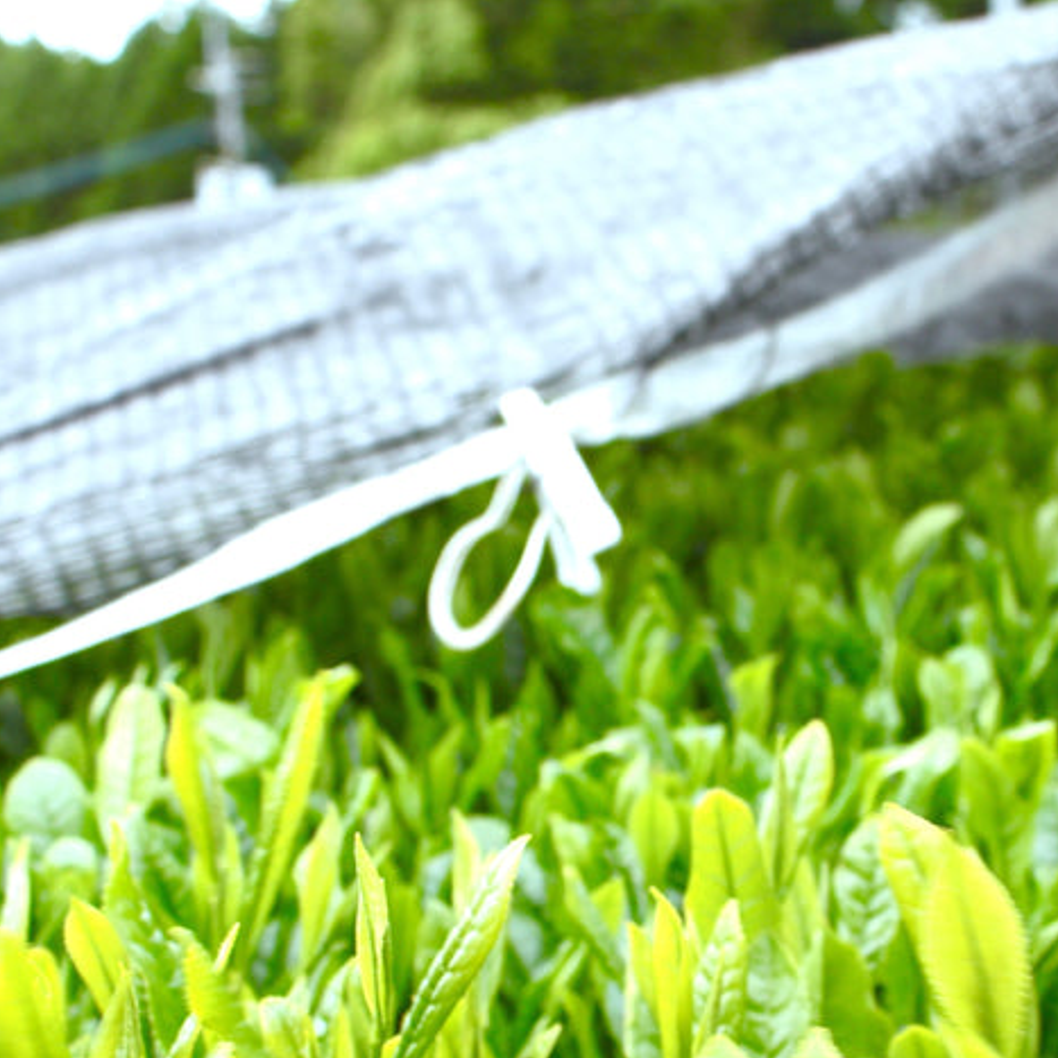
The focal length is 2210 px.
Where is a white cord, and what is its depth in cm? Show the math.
Location: (463, 553)
Edge pixels: (447, 644), (524, 465)
Size in the image = sqrt((524 - 447)^2 + (644 - 465)^2) = 195 px
Physical size: about 6.5 cm
Distance from the camera = focal length * physical size / size in the image = 2210 * 6.5 / 195 = 73.7 cm
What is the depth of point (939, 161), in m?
1.03
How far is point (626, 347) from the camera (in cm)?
92.0
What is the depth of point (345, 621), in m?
0.96
